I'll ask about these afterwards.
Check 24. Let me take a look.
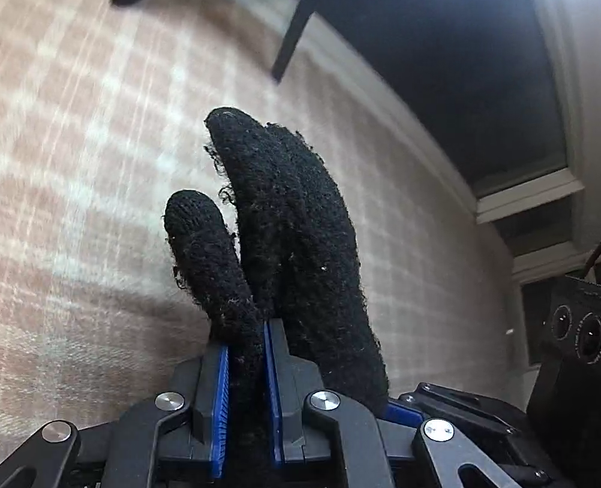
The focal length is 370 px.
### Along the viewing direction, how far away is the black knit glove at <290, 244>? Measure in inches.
It's about 4.9 inches away.

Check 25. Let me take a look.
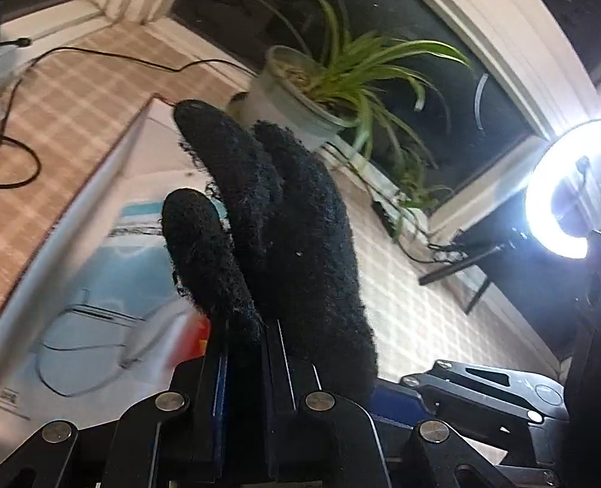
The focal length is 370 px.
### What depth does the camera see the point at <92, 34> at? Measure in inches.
About 15.6 inches from the camera.

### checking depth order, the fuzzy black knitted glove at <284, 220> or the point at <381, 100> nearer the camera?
The fuzzy black knitted glove at <284, 220>.

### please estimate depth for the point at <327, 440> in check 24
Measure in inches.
Approximately 3.0 inches.

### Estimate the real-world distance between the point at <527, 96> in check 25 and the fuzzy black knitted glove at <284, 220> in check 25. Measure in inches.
Roughly 21.3 inches in a straight line.

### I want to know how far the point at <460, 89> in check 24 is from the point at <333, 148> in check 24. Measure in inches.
Around 13.2 inches.

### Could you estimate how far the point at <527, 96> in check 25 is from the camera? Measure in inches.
Roughly 18.1 inches.

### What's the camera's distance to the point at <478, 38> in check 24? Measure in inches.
It's roughly 17.1 inches from the lens.

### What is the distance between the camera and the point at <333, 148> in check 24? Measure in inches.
It's roughly 14.4 inches from the lens.

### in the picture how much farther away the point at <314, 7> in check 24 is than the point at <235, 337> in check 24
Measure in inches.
6.7 inches.

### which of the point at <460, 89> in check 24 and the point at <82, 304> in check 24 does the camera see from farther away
The point at <460, 89> in check 24 is the farther one.

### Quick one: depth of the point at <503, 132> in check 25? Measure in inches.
The depth is 21.5 inches.

